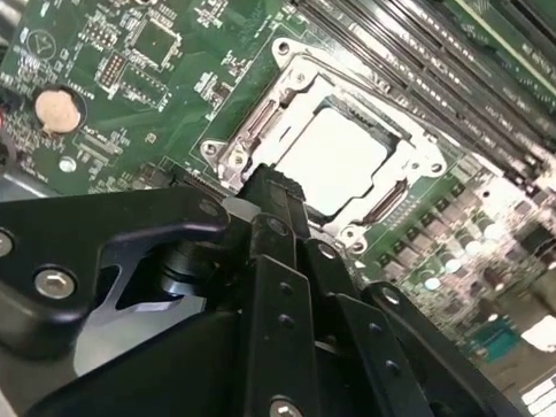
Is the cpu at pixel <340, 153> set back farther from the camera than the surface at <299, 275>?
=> Yes
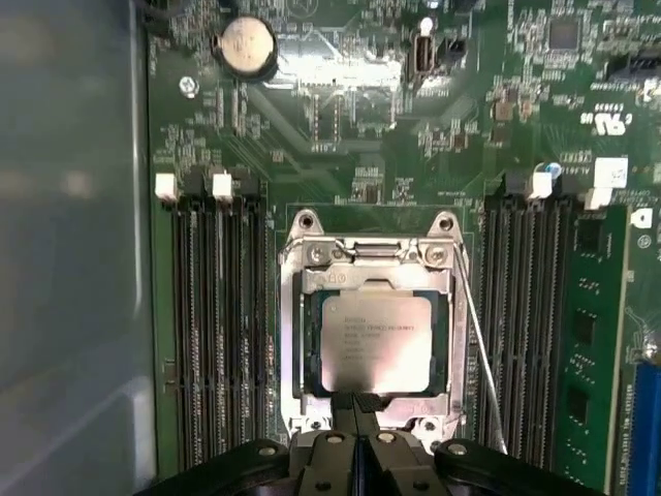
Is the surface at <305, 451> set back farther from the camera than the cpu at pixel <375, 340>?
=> No
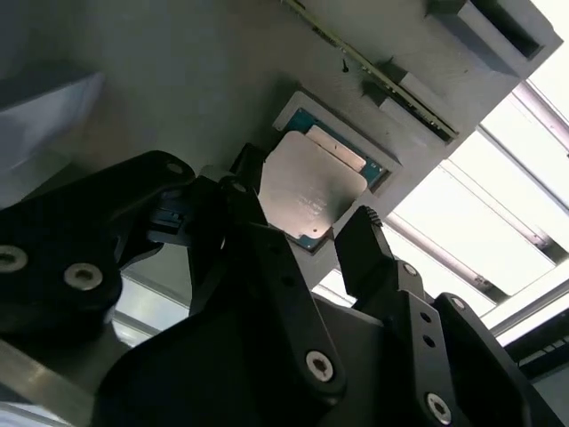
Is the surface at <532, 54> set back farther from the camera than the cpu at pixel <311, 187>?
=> No
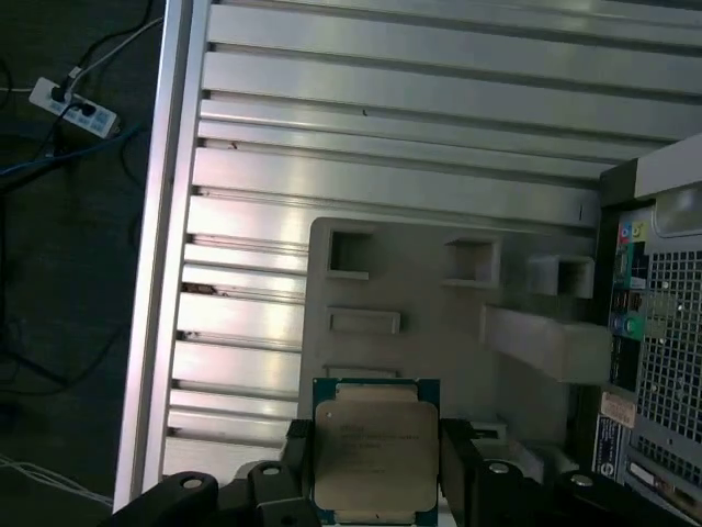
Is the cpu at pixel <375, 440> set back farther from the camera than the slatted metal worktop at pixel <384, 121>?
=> No
